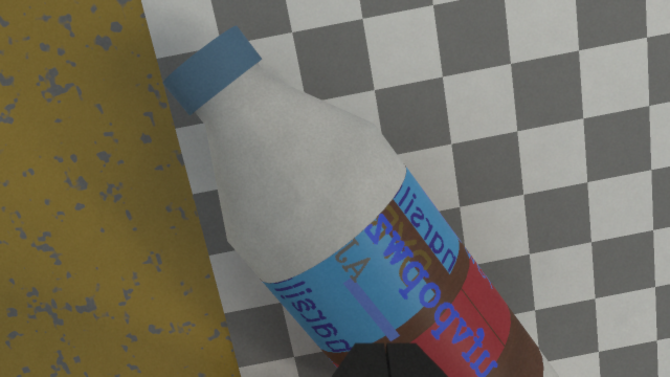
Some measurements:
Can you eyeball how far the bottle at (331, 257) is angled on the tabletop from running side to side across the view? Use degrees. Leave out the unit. 53
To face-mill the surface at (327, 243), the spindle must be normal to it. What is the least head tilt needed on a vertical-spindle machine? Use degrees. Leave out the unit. 0
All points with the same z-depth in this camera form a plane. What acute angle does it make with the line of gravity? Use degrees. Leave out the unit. 74
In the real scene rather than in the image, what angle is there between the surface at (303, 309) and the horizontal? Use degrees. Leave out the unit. 43
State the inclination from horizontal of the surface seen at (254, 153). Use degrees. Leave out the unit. 30
